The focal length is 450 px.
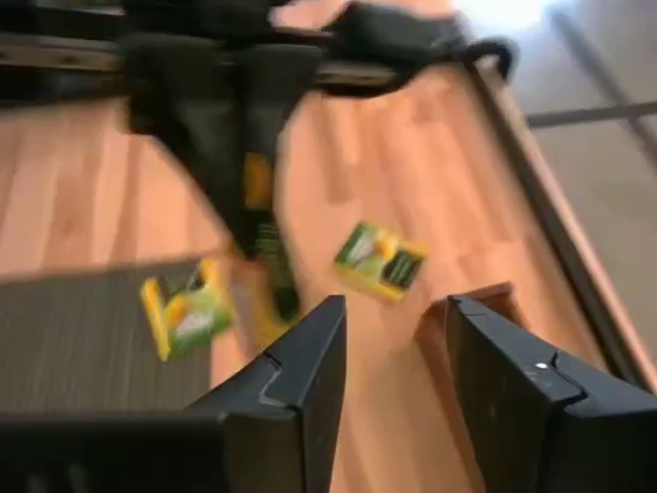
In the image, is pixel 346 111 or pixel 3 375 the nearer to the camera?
pixel 3 375

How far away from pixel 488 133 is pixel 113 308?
1.454 feet

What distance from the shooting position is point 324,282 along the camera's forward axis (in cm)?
42.6

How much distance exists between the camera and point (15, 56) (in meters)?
0.154

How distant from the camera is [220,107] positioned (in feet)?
0.525

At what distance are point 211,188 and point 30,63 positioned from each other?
0.238 feet

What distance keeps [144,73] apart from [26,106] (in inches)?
20.32

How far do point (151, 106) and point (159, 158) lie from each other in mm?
366

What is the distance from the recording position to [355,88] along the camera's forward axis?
0.749 feet

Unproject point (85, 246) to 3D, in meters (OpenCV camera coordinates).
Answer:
(-0.237, 0.000, 0.454)

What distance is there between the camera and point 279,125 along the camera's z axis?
0.169 metres

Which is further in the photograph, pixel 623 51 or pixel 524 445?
pixel 623 51

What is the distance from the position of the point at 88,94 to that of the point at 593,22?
232.9cm

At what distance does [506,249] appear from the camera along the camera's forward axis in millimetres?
438

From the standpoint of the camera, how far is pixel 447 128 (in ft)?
1.729

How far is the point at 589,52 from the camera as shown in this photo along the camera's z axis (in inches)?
75.29

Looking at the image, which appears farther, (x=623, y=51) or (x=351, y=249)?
(x=623, y=51)

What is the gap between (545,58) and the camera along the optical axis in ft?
6.209

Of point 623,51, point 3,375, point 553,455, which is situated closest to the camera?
point 553,455

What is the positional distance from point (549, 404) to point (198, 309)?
384mm

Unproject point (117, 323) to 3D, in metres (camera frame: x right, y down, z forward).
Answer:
(-0.186, 0.068, 0.410)

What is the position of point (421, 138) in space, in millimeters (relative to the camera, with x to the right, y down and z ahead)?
(111, -128, 519)

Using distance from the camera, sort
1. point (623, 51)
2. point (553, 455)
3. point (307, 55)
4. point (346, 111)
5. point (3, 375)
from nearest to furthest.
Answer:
point (553, 455) → point (307, 55) → point (3, 375) → point (346, 111) → point (623, 51)
